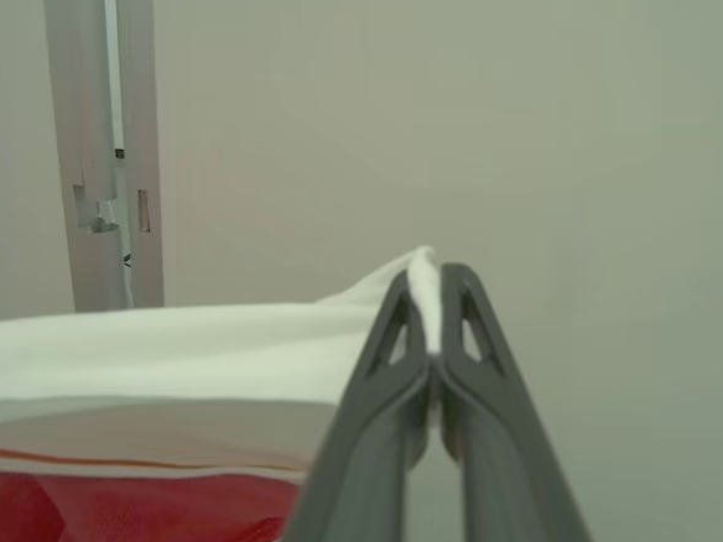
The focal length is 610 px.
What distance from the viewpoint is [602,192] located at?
0.45 m

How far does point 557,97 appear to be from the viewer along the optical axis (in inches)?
16.87

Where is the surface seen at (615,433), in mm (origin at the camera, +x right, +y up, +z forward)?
(222, -142, 522)

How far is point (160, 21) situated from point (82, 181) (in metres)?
0.15

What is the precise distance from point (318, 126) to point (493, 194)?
14.4 centimetres

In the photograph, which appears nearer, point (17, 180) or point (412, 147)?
point (412, 147)

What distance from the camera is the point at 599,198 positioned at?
0.45 metres

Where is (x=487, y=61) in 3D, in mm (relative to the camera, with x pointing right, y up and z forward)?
(91, 152, 427)

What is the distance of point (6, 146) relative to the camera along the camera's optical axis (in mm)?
506

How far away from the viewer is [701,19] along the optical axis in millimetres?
392

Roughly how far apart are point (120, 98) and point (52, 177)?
9.1cm

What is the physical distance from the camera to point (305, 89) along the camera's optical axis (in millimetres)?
457

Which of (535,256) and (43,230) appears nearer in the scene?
(535,256)

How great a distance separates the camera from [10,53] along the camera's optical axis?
1.562 feet

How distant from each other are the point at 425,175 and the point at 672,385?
0.898 feet

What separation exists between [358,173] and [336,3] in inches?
4.96

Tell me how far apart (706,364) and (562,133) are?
23.1 centimetres

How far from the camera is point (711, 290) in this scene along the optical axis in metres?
0.46

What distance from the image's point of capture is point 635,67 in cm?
41.2

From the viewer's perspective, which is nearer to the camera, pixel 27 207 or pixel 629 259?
pixel 629 259

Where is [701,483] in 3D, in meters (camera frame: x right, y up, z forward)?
(0.302, -0.189, 0.526)
